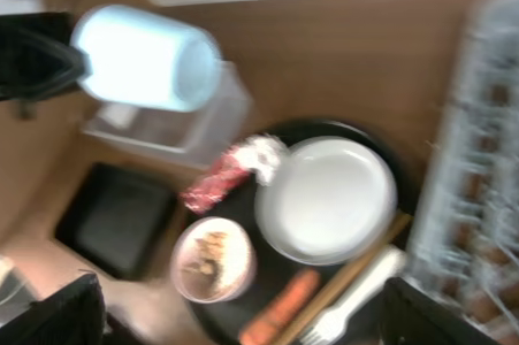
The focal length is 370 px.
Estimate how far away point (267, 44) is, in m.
0.765
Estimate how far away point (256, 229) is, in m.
0.563
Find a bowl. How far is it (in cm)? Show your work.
Pixel: (212, 261)
Edge pixels: (212, 217), (212, 301)
Size in the image = 301 − 217 = 84 px
True size ≈ 11.8 cm
Distance from the camera = focal length × true size ÷ size in the image = 370 × 11.8 ÷ 84 = 52.0 cm
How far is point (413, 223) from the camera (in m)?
0.449
